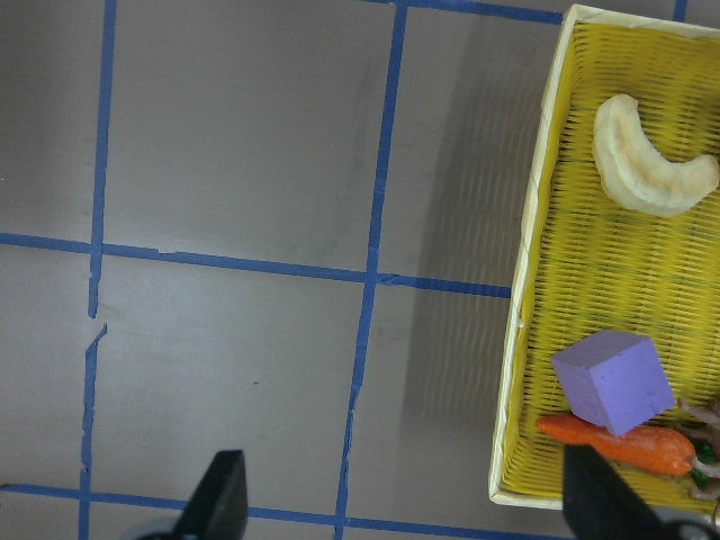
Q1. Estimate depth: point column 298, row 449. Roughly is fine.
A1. 49cm.

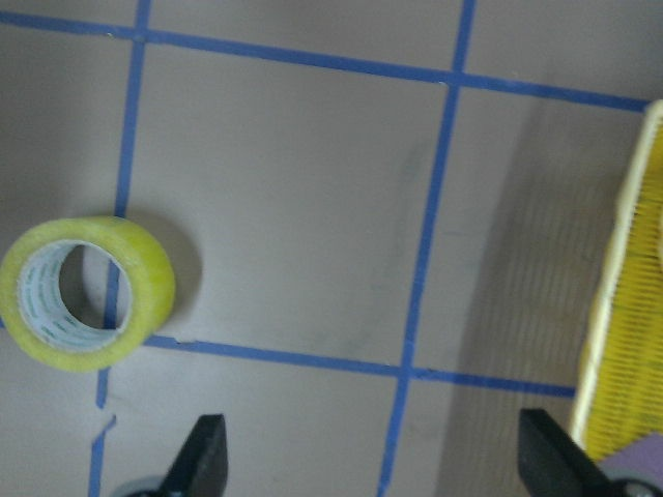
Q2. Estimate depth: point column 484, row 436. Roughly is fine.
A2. 40cm.

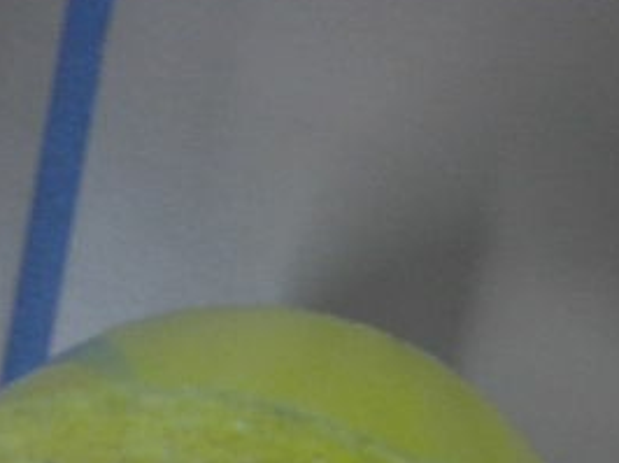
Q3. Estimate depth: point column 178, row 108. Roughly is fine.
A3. 25cm.

